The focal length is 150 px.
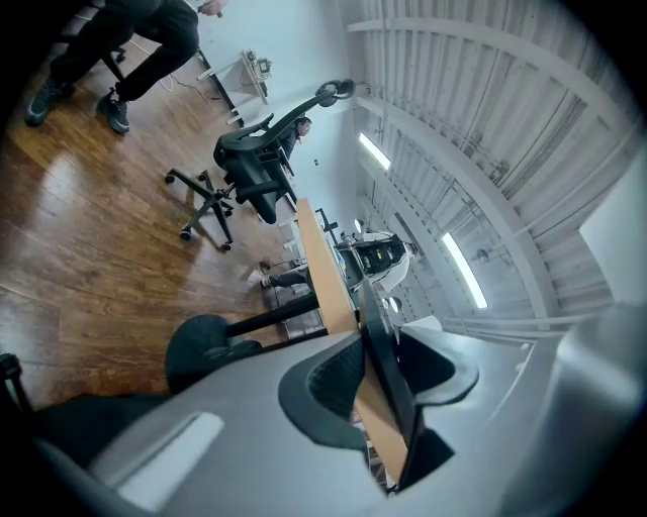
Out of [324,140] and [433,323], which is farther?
[324,140]

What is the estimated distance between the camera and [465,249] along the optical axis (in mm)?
2178

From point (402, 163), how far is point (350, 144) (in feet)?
5.806

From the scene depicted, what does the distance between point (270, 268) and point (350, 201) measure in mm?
4939

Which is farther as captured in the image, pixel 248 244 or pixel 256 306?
pixel 248 244

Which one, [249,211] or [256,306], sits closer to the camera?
[256,306]

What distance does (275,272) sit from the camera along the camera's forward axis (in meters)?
1.773

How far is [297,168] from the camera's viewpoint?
3.981 m

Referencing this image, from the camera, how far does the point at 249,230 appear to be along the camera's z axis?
61.82 inches

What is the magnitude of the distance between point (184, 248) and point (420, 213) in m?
4.009

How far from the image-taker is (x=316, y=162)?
157.41 inches

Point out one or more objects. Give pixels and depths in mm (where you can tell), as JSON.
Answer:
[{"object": "table", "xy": [317, 267], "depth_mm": 156}, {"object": "keyboard", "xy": [389, 373]}]

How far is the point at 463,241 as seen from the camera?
7.138 feet

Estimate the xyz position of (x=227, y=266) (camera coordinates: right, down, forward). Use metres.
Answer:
(-0.742, 0.057, 1.047)

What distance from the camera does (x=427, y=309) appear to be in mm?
4040

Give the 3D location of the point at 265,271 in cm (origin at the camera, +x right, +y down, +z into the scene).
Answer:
(-64.2, 13.4, 156.4)

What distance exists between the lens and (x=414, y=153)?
2.389 meters

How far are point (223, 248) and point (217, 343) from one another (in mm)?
704
